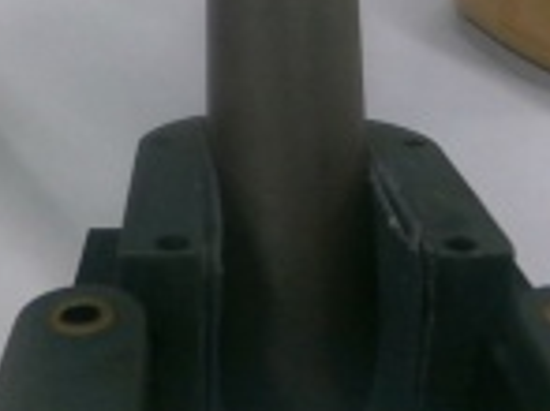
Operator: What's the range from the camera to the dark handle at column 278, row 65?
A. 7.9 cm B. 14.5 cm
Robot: A.
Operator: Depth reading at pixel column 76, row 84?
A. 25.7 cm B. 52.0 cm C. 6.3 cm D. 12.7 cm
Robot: A.
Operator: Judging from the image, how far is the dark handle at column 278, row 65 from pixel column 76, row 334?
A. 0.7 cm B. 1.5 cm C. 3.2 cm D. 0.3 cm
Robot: C.
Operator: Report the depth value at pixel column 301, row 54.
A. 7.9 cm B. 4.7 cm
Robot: A.
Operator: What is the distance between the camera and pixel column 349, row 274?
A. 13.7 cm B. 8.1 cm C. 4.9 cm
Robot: B.
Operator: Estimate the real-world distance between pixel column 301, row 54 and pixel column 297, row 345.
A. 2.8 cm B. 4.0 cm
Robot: A.
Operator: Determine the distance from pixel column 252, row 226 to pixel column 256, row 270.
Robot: 0.4 cm
